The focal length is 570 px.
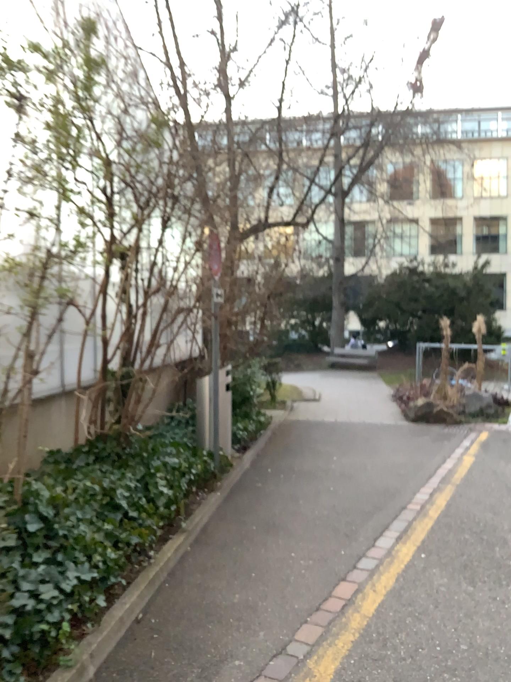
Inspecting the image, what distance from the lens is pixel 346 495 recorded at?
487 centimetres

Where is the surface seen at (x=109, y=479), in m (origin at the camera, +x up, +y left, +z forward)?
(-0.99, 0.99, 3.88)

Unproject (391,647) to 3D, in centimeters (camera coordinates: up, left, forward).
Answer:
(-147, -64, 268)

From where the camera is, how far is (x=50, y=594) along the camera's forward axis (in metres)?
2.49

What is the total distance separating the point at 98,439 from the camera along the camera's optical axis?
14.8 ft

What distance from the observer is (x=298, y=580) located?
334cm

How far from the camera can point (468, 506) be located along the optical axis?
4590mm

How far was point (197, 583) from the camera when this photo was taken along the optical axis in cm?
328

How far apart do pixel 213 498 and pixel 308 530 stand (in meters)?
0.90

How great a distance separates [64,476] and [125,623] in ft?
4.28

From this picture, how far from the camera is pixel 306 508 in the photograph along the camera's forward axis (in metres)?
4.56

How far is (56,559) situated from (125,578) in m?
0.55

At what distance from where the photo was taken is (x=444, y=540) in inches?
155

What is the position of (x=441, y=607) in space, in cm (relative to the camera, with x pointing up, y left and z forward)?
(-146, -100, 305)

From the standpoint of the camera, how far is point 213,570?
3449 mm

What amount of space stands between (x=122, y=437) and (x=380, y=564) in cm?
224
